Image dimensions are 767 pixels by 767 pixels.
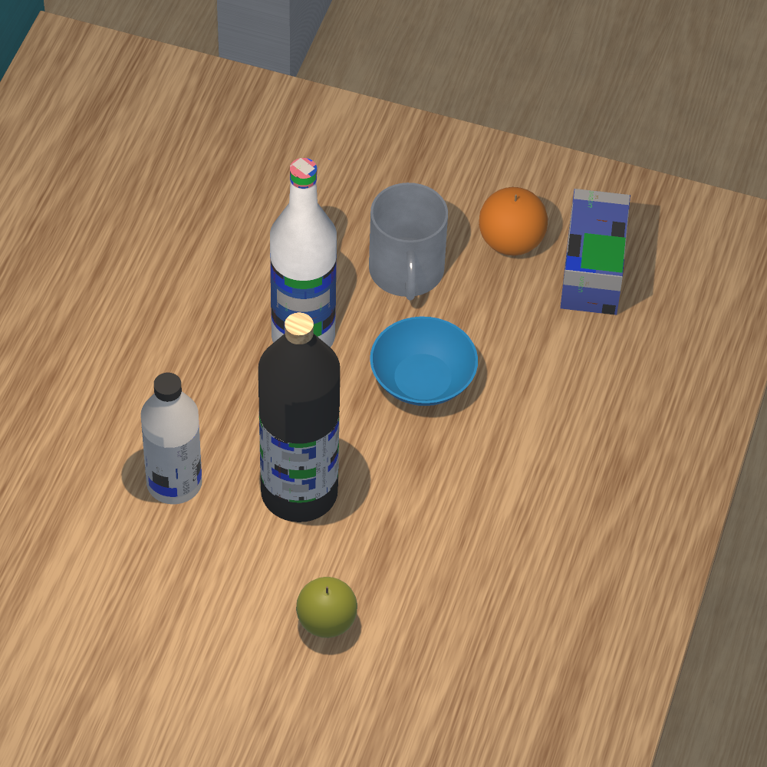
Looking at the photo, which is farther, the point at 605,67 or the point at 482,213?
the point at 605,67

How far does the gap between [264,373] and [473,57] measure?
1.785m

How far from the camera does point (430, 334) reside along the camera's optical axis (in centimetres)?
313.7

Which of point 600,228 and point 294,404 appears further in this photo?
point 600,228

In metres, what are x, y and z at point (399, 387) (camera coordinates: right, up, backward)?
(0.019, -0.005, -3.110)

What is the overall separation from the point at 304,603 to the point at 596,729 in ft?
1.125

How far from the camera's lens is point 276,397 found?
9.247ft

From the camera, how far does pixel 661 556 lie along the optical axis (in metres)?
2.985

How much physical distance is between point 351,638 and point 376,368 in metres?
0.351

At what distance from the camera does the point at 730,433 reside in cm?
308.8

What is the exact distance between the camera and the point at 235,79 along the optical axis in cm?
339.8

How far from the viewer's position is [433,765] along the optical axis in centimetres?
282.3

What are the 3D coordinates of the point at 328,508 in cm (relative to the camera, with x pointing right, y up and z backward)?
(-6.2, -14.1, -300.6)

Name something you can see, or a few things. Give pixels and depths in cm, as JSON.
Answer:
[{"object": "box", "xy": [595, 251], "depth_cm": 314.8}, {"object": "bottle", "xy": [171, 442], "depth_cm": 291.2}]

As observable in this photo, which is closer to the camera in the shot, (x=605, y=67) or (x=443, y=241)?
(x=443, y=241)

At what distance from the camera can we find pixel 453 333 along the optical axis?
3.126 meters

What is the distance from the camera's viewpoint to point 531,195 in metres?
3.202

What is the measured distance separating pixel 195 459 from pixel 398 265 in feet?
1.210
